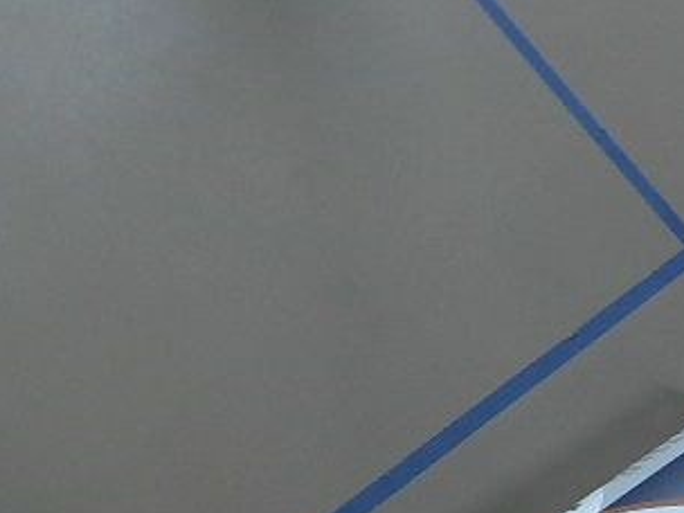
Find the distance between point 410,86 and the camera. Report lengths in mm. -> 564 millimetres
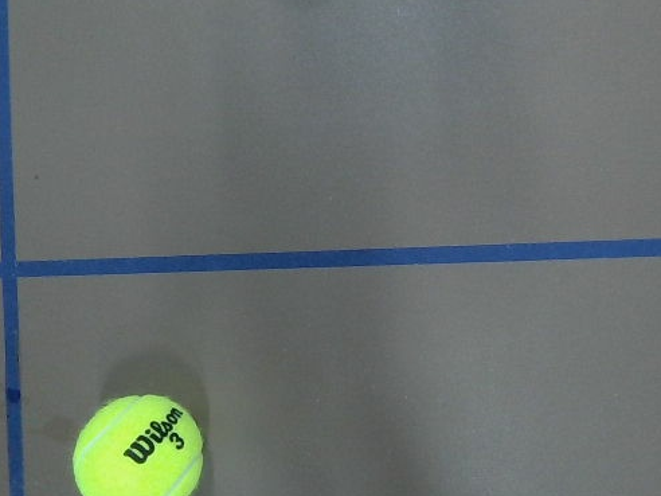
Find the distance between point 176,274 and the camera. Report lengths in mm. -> 380 millimetres
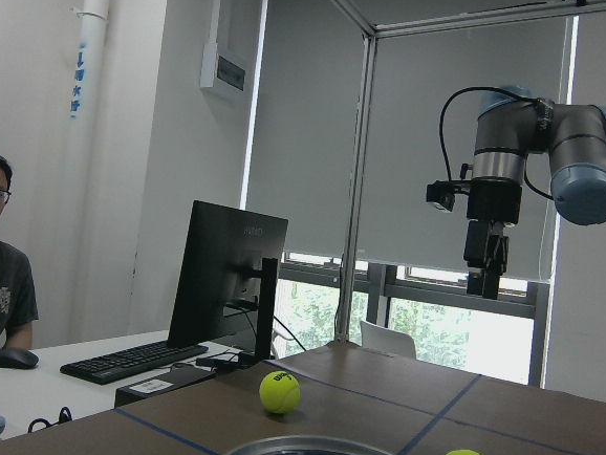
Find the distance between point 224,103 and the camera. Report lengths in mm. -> 2837 millimetres
